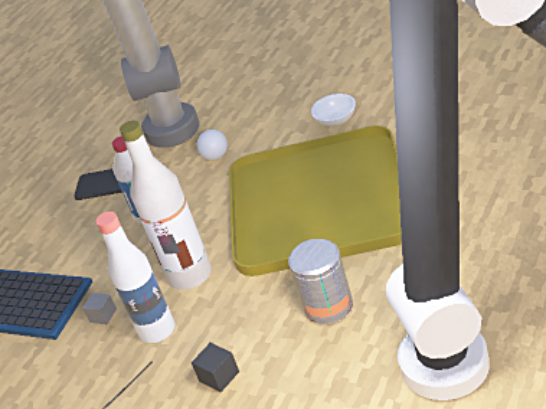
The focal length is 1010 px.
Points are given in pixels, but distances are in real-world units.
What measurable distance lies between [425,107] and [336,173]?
2.194ft

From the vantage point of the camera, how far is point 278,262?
158.2 centimetres

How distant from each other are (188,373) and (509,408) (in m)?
0.459

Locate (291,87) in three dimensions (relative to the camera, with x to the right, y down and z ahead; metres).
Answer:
(0.037, -0.232, 1.991)

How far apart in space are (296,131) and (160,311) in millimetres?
511

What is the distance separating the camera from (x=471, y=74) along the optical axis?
1874 mm

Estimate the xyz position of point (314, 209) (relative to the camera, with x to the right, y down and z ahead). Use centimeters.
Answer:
(6.9, 0.8, 168.2)

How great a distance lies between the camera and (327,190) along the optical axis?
5.616ft

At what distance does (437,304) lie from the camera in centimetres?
123.8

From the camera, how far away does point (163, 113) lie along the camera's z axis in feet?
6.257

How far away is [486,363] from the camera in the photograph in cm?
132.9

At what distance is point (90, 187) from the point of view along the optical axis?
1.882m

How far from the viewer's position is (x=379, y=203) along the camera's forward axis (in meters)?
1.654

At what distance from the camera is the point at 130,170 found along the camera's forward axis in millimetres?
1697

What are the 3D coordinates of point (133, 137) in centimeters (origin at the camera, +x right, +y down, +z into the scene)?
(-20.2, -9.7, 145.1)
